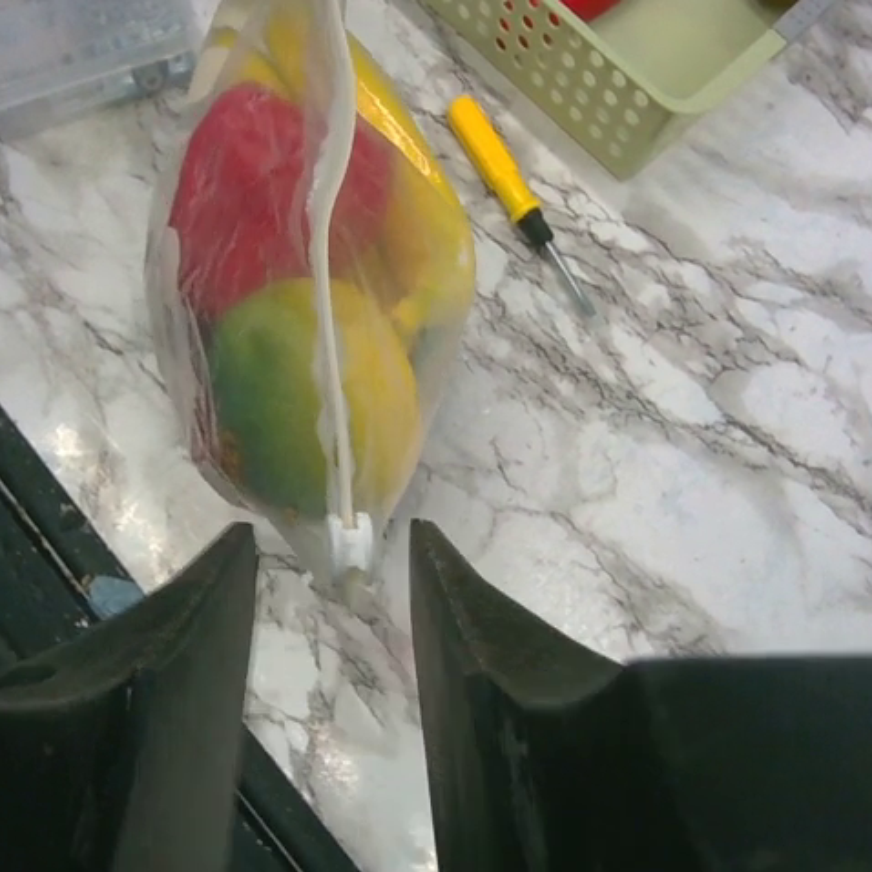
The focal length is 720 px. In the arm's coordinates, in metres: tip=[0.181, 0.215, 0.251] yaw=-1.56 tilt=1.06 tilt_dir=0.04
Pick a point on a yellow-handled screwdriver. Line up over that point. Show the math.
Yellow-handled screwdriver: pixel (486, 146)
Spot straight below the gripper: (373, 561)
Gap right in the image: about 0.066 m
Gap up in the image: about 0.227 m
Image right, in the arm's axes = (cos(yaw), sin(yaw)) = (cos(-1.56), sin(-1.56)) = (0.011, -1.000)
Image up, in the arm's axes = (-sin(yaw), cos(yaw)) = (1.000, 0.011)
Move = gap right * image right + gap up * image up = 0.066 * (0.011, -1.000) + 0.227 * (1.000, 0.011) = (0.228, -0.064) m
New position = tip + move = (0.181, 0.215) + (0.228, -0.064) = (0.409, 0.151) m
Distance to move = sqrt(0.228^2 + (-0.064)^2) = 0.237 m
Already lined up (within 0.02 m)? 0.237 >= 0.02, so no
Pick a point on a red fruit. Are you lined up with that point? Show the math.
Red fruit: pixel (238, 210)
Spot straight below the gripper: (373, 561)
Gap right in the image: about -0.033 m
Gap up in the image: about 0.102 m
Image right, in the arm's axes = (cos(yaw), sin(yaw)) = (cos(-1.56), sin(-1.56)) = (0.011, -1.000)
Image up, in the arm's axes = (-sin(yaw), cos(yaw)) = (1.000, 0.011)
Move = gap right * image right + gap up * image up = -0.033 * (0.011, -1.000) + 0.102 * (1.000, 0.011) = (0.102, 0.034) m
New position = tip + move = (0.181, 0.215) + (0.102, 0.034) = (0.283, 0.249) m
Distance to move = sqrt(0.102^2 + 0.034^2) = 0.108 m
Lined up (within 0.02 m)? 0.108 >= 0.02, so no
